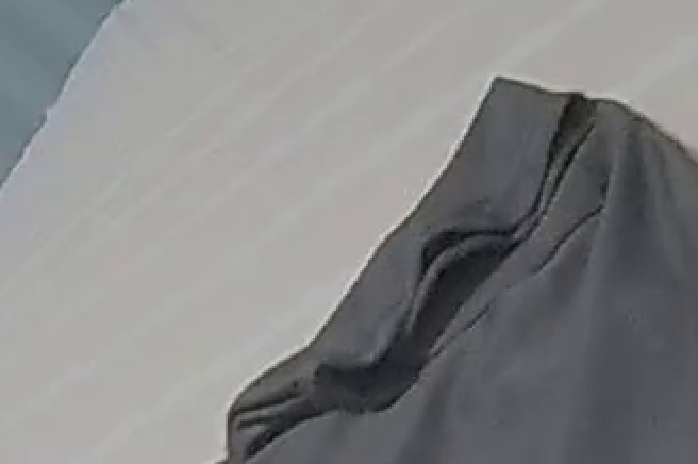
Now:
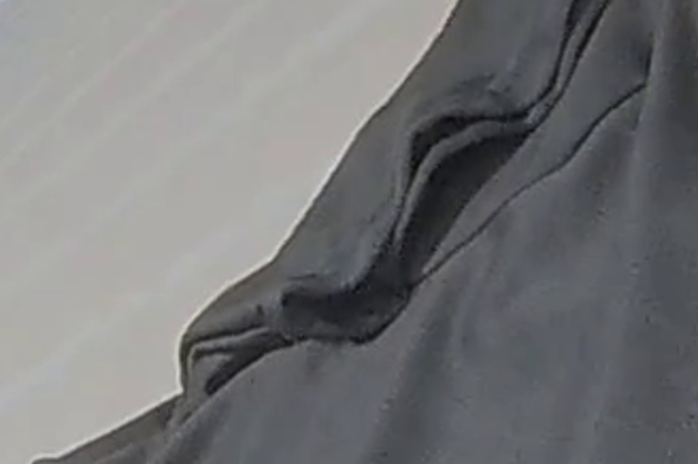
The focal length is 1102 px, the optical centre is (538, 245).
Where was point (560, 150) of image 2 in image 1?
[541, 255]
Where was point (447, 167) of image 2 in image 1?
[451, 269]
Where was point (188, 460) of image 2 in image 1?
out of view
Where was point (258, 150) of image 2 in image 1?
[291, 265]
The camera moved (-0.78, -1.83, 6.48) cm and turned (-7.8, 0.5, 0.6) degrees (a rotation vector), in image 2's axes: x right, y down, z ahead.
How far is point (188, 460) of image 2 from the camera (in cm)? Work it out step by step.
Match in image 1: out of view, so can't triangulate
Depth: about 28.2 cm
